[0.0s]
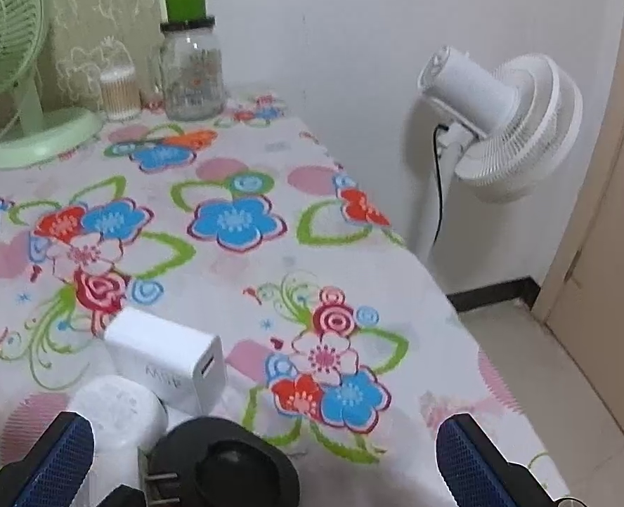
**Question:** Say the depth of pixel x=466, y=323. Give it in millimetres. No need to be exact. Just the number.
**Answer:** 1271

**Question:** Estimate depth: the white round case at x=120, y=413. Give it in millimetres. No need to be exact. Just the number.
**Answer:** 187

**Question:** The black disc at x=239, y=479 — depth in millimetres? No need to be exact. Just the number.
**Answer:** 172

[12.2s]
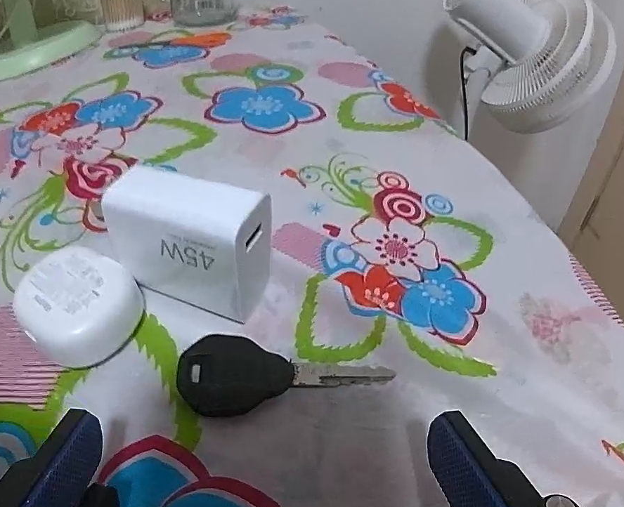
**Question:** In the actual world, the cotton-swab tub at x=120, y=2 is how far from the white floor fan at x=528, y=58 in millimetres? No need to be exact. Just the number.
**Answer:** 585

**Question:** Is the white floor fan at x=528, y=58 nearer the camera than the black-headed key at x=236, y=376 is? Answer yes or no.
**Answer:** no

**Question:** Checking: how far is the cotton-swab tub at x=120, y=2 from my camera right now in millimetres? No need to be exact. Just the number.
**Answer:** 456

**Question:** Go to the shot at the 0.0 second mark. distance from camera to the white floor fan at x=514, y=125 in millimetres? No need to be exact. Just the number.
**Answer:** 621

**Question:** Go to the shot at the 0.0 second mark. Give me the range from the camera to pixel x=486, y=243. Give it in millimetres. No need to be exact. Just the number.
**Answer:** 1124

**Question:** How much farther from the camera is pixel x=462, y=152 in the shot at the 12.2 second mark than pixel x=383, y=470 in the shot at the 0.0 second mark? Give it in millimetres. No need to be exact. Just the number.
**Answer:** 72

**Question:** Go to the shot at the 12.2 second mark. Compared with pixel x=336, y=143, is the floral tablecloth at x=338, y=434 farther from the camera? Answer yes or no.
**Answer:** no

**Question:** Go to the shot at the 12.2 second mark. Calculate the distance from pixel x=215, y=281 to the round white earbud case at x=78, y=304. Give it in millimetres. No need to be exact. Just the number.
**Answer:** 50

